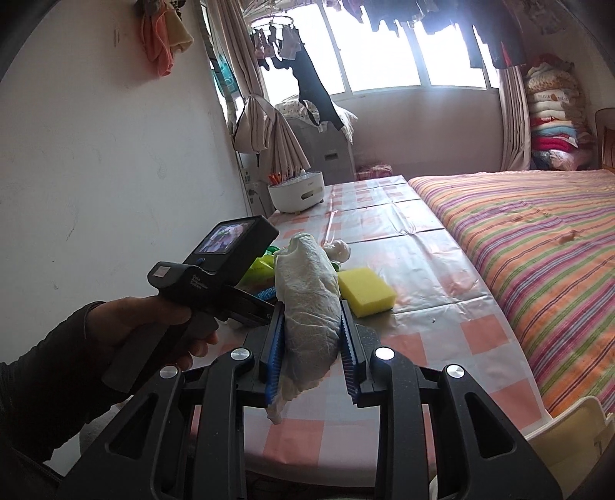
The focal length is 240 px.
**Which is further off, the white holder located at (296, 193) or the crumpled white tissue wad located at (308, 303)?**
the white holder

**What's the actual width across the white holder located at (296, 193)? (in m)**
0.118 meters

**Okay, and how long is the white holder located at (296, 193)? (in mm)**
203 millimeters

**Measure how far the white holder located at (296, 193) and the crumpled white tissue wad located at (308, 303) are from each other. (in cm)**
73.5 centimeters

